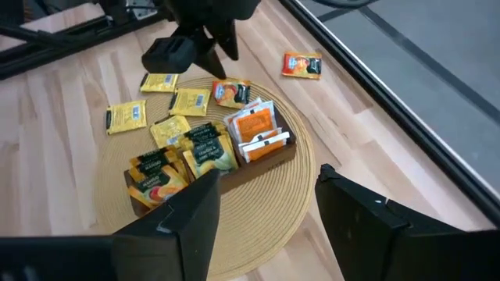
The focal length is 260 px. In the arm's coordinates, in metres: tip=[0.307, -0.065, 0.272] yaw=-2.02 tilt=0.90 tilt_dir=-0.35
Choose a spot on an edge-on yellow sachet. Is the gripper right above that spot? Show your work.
Edge-on yellow sachet: pixel (126, 114)
Where the gripper would land: (281, 255)
Error right in the picture ≈ -0.277 m
Error up in the picture ≈ 0.244 m
Picture right, in the arm's axes = (cos(yaw), sin(yaw)) = (cos(-2.02), sin(-2.02)) = (-0.434, -0.901)
Picture up, in the arm's axes = (-sin(yaw), cos(yaw)) = (0.901, -0.434)
Move = error right · picture right + error up · picture up = -0.277 · (-0.434, -0.901) + 0.244 · (0.901, -0.434) = (0.340, 0.144) m
Target = tip + move = (0.307, -0.065) + (0.340, 0.144) = (0.647, 0.079) m
Distance to move = √(0.340² + 0.144²) = 0.369 m
Lined up (within 0.02 m)? 0.369 ≥ 0.02, so no
